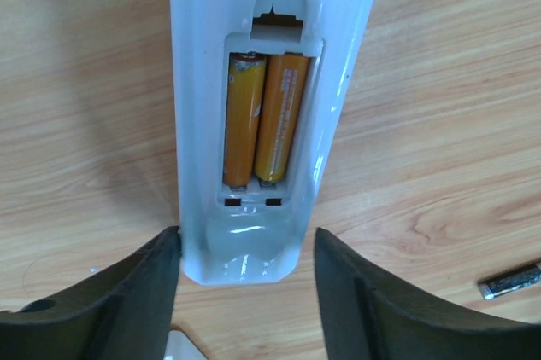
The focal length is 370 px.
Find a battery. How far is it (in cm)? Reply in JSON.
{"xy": [287, 69], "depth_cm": 9.3}
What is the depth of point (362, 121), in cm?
13.0
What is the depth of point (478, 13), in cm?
10.9
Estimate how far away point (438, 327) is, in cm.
5.3
